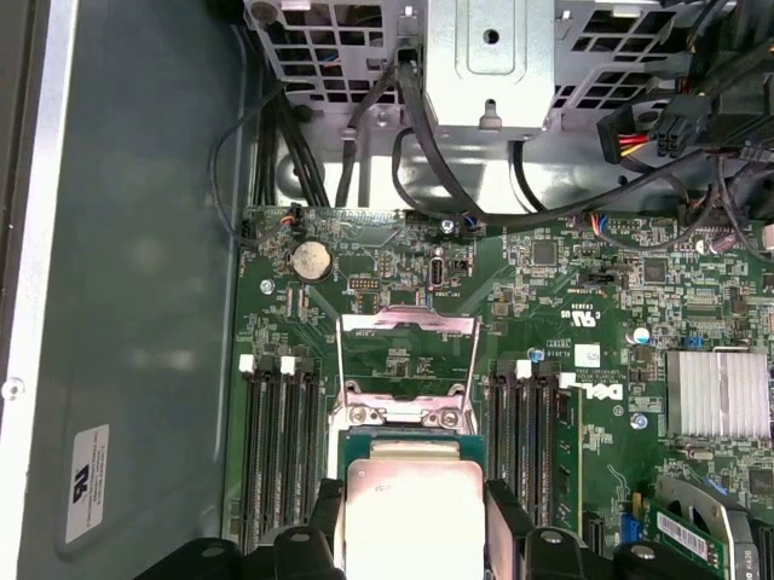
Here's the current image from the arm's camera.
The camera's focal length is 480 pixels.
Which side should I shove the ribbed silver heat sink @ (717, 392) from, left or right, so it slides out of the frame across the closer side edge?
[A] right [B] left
B
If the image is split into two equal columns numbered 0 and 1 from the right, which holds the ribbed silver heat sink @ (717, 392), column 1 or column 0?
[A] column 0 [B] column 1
A
